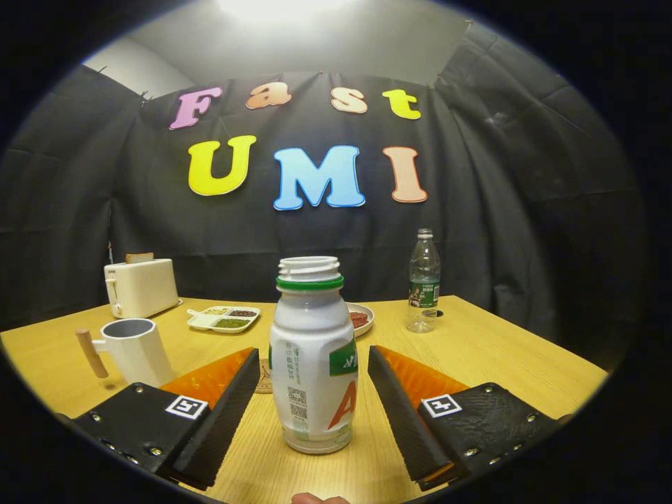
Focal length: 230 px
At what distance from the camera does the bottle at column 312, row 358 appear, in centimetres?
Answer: Estimated at 11.1 centimetres.
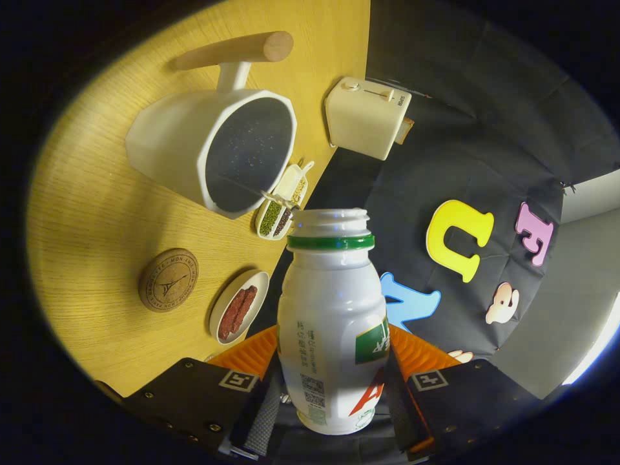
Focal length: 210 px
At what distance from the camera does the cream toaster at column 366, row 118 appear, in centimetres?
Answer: Estimated at 35.7 centimetres.
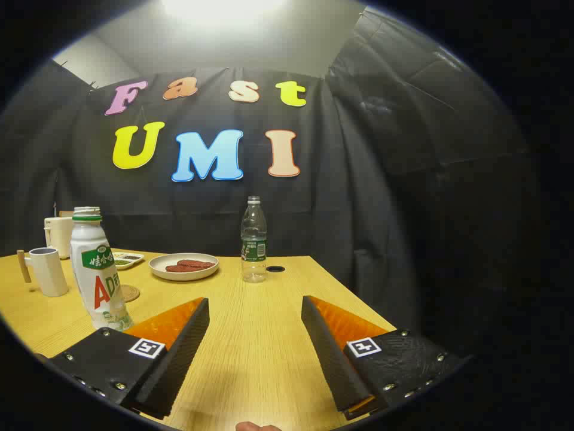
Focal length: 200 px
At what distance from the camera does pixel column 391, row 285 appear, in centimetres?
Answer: Estimated at 70.6 centimetres.
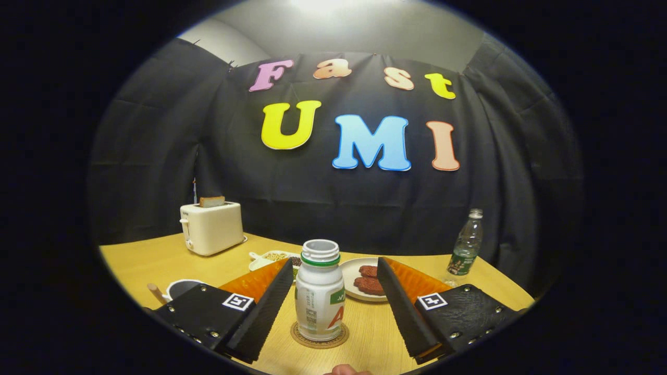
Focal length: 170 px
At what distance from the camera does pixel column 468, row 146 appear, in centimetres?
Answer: Estimated at 57.1 centimetres.
